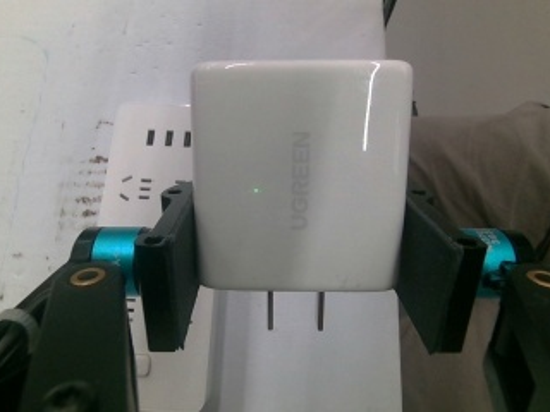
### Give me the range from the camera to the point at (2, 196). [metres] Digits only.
0.287

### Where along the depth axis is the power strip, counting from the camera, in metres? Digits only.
0.267

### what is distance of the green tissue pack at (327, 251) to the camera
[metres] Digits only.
Not in frame.

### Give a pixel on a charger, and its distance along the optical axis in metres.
(299, 175), 0.087 m

